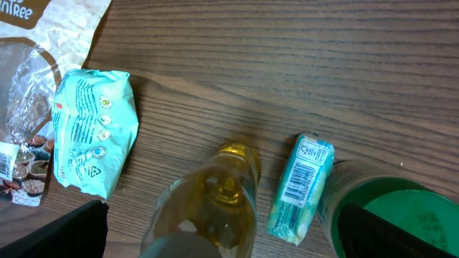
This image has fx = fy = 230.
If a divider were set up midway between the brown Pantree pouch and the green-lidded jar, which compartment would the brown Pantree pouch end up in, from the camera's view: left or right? Left.
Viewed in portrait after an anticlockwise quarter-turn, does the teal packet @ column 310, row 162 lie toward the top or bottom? Top.
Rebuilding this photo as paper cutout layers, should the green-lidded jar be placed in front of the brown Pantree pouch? Yes.
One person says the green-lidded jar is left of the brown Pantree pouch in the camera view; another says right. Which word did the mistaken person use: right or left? Left.
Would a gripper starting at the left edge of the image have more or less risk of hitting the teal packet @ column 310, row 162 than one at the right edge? Less.
